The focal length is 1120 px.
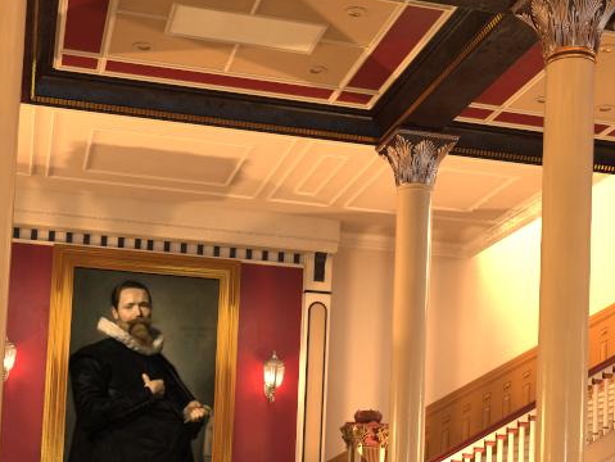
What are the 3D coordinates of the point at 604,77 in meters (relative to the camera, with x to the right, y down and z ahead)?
(2.70, -1.37, 10.74)

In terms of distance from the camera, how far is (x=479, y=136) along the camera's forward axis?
11968mm

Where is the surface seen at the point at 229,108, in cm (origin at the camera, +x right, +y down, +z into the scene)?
(-79, -116, 1135)

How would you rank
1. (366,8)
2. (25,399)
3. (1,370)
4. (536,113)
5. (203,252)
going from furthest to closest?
(203,252)
(25,399)
(536,113)
(366,8)
(1,370)

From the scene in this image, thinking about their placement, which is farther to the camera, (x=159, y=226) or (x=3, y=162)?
(x=159, y=226)

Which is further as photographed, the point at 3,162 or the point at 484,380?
the point at 484,380

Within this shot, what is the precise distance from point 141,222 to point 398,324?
17.5ft

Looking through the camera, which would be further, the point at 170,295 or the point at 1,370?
the point at 170,295

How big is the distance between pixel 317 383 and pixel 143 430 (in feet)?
8.21

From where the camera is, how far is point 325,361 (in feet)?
51.1

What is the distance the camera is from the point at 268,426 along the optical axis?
15.2m

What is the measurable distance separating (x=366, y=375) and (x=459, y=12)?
7512 mm

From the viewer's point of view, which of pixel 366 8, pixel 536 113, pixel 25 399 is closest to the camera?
pixel 366 8

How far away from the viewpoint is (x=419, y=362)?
10.8 m

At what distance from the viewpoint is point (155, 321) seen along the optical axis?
15181 millimetres

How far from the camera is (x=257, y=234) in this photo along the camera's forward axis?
15.5 meters

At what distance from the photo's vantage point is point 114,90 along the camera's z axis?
1108cm

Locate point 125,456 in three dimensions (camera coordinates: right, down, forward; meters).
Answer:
(-2.40, 2.97, 14.61)

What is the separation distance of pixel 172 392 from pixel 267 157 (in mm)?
3614

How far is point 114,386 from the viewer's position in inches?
583

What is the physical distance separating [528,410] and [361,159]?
3522 millimetres

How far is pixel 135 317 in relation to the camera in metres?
15.1

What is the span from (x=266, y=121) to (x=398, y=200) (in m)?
1.53
